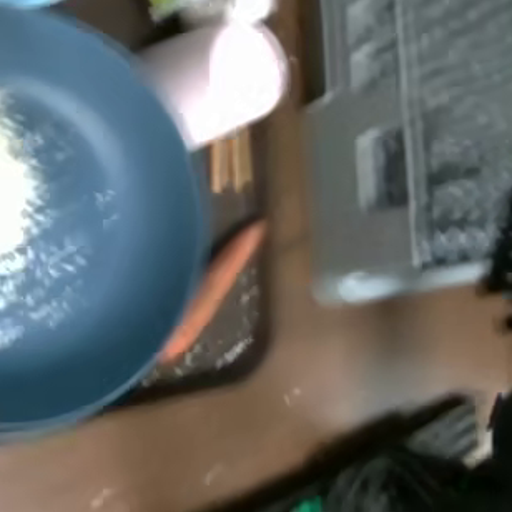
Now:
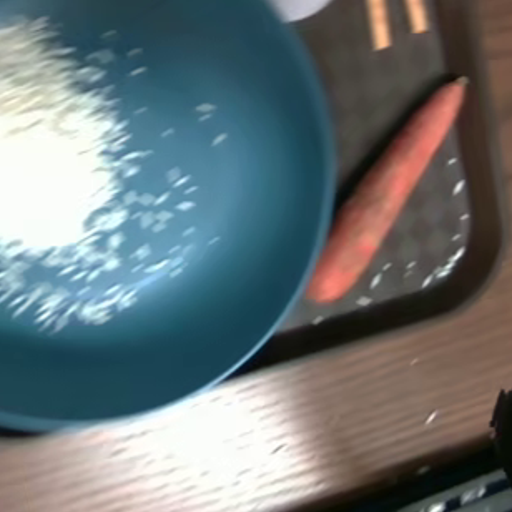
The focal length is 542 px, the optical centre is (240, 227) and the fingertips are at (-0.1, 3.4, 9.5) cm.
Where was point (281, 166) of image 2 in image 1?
[161, 247]
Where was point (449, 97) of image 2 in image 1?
[257, 229]
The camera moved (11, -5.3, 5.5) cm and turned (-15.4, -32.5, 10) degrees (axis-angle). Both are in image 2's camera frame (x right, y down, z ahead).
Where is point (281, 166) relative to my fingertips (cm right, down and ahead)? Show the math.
In image 1: (161, 247)
Lens distortion: small
Corrected for the turn = (161, 247) rotated by (15.4, 32.5, -10) degrees = (477, 76)
Shift in x = 477 - 281 = 196 px
Pixels from centre = 477 - 240 = 237 px
Depth = (focal length · move right - pixels from centre · move ahead) / shift = (542 · 11 - 237 · 5.5) / 196 = (5962 - 1303.5) / 196 = 4658.5 / 196 = 23.8 cm
Right of the camera = (x - centre x) · depth / focal length = (281 - 240) · 23.8 / 542 = 1.8 cm
Down from the camera = (y - centre y) · depth / focal length = (166 - 227) · 23.8 / 542 = -2.7 cm
From the fingertips = (right, down, depth) - fingertips = (1.8, -2.7, 23.8) - (-0.1, 3.4, 9.5) = (1.9, -6.1, 14.3) cm
Between the fingers? no
